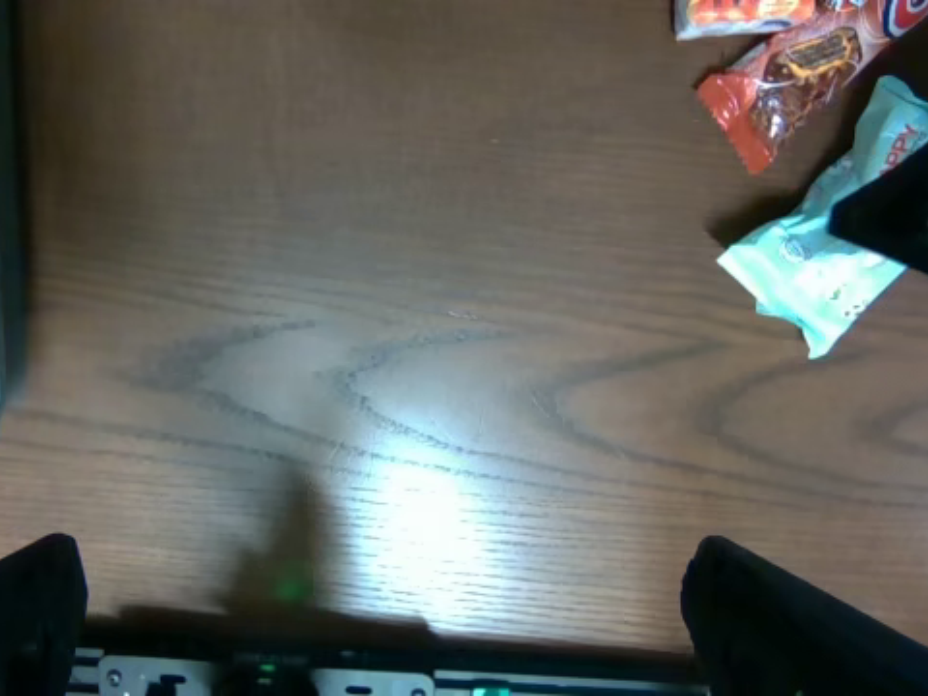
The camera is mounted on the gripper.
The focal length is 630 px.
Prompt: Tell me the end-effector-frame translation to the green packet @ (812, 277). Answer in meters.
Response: right 0.209 m / down 0.029 m / forward 0.215 m

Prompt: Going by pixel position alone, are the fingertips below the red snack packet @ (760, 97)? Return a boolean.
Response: true

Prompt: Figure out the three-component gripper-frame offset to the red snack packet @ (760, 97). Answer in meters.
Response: right 0.181 m / up 0.050 m / forward 0.249 m

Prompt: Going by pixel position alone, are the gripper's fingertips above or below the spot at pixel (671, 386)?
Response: below

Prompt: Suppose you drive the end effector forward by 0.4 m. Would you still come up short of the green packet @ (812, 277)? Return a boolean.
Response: false

